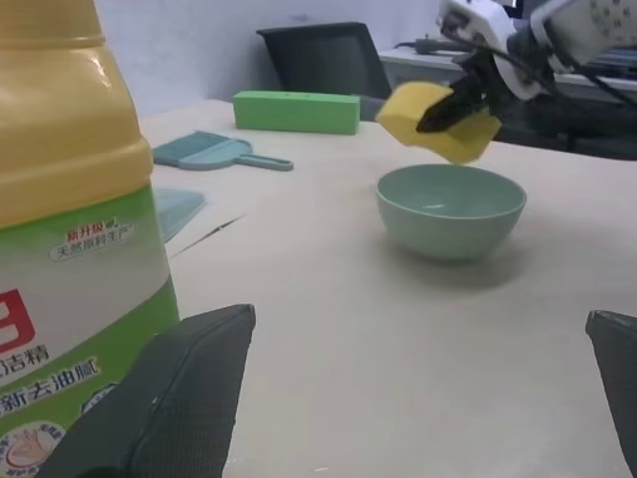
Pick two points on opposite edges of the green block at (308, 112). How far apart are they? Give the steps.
Real size ≈ 19.0 cm
Edge pixels: (234, 108), (359, 115)
Apparent size = √((359 − 234)² + (115 − 108)²) = 125 px
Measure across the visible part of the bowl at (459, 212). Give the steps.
Real size ≈ 11.0 cm
Edge pixels: (380, 212), (521, 212)
Apparent size = 521 − 380 = 141 px
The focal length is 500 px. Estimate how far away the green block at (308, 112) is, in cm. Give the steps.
Distance = focal length × real size / apparent size = 500 × 19.0 / 125 = 76.0 cm
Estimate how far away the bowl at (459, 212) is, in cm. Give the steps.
Distance = focal length × real size / apparent size = 500 × 11.0 / 141 = 39.0 cm
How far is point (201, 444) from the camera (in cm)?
7.3
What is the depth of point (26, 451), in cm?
16.0
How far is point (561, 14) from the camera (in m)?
0.391
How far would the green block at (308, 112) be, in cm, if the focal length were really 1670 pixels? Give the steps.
Distance = focal length × real size / apparent size = 1670 × 19.0 / 125 = 253.8 cm
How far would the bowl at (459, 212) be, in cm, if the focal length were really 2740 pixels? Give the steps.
Distance = focal length × real size / apparent size = 2740 × 11.0 / 141 = 213.8 cm
